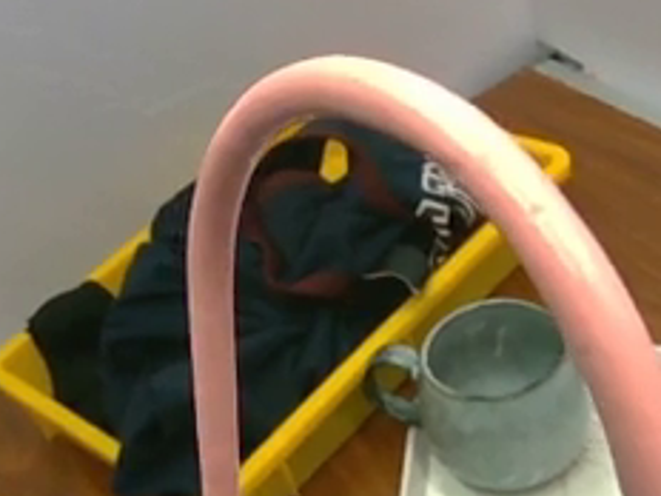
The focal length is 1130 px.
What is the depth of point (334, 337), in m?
0.71
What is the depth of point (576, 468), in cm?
65.8
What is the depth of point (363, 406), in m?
0.71
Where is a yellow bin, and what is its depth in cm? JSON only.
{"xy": [326, 420], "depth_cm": 68.7}
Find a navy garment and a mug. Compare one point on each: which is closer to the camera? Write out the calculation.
Navy garment: at (337, 252), depth ≈ 70.6 cm
Mug: at (502, 406), depth ≈ 59.8 cm
Compare the depths: 59.8 < 70.6
Closer to the camera: mug
